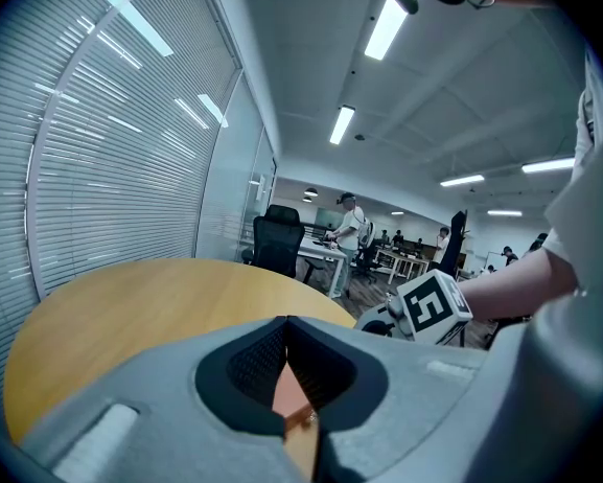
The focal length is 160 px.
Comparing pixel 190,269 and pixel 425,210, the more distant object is pixel 425,210.
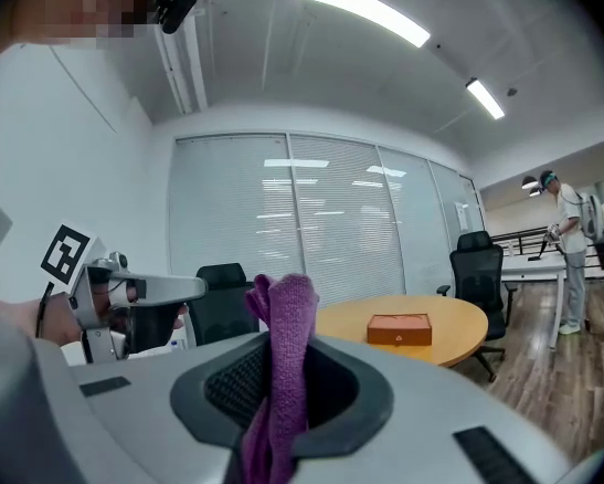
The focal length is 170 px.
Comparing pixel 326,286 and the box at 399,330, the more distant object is pixel 326,286.
